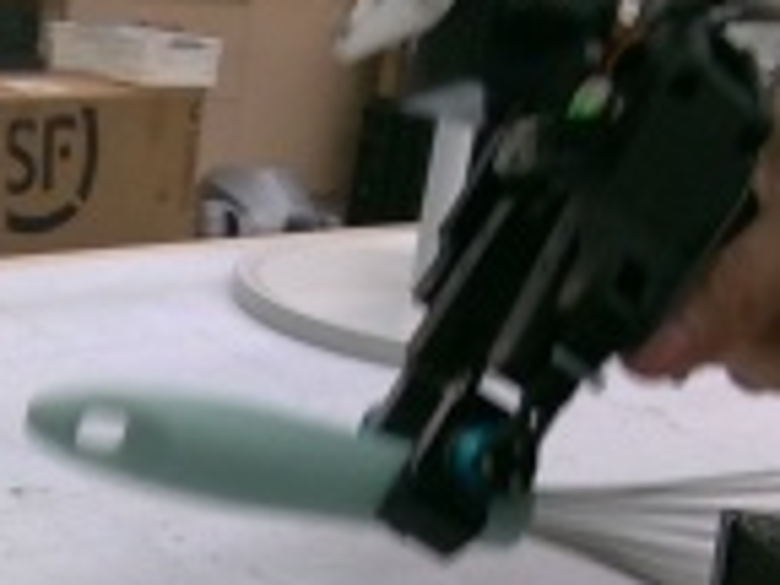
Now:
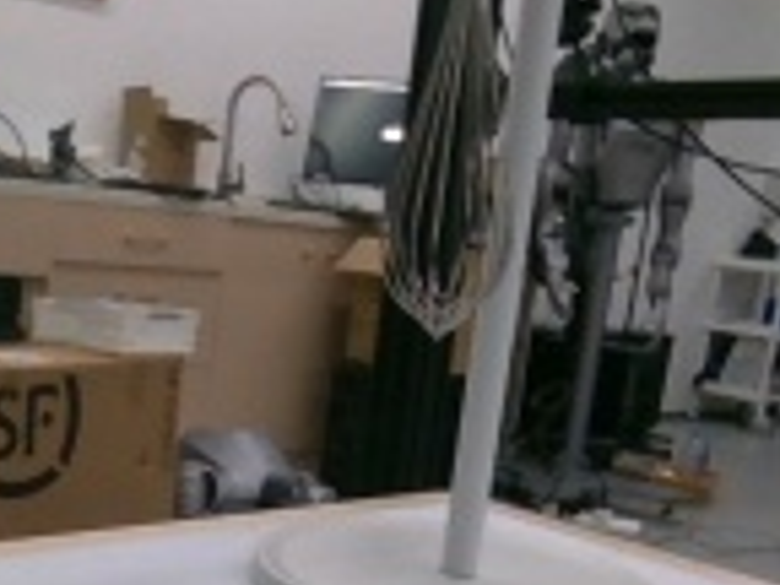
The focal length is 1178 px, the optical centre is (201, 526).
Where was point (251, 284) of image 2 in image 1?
[281, 11]
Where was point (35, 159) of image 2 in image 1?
out of view
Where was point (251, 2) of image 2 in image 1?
out of view
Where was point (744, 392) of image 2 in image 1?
out of view
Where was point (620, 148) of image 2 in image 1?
out of view
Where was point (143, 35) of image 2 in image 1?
out of view
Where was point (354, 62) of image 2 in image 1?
out of view
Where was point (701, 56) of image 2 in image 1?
out of view
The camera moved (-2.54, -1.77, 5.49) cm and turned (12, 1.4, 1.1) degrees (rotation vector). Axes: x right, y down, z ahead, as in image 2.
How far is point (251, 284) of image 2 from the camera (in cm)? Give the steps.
In image 1: (281, 11)
Lens distortion: small
Corrected for the turn = (281, 11) rotated by (-12, -1.4, -1.1) degrees = (241, 283)
Disparity in x = 241 - 251 = -10 px
Pixels from centre = 241 - 201 = 40 px
Depth = (focal length · move right - pixels from centre · move ahead) / disparity = (1178 · (-2.54) - 40 · 5.49) / (-10) = (-2992.12 - 219.6) / (-10) = -3211.72 / (-10) = 321.2 cm
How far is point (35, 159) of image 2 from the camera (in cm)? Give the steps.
In image 1: out of view, so can't triangulate
Depth by eye ≈ 320.7 cm
